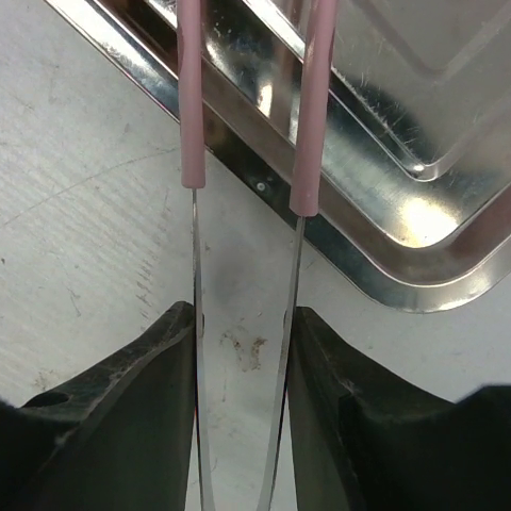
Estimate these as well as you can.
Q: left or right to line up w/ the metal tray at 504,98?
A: right
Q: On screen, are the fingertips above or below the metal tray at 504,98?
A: below
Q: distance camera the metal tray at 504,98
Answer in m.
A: 0.155 m
